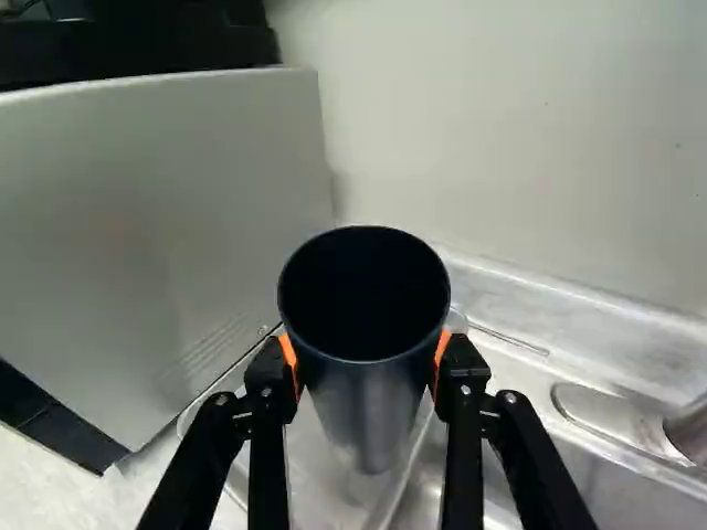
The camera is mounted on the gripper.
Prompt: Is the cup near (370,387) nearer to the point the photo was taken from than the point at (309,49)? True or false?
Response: True.

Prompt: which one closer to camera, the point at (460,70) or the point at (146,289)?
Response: The point at (146,289).

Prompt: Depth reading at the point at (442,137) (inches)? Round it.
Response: 13 inches.

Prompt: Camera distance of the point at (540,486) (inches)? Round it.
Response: 3 inches.

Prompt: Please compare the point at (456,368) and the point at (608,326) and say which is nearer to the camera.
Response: The point at (456,368).

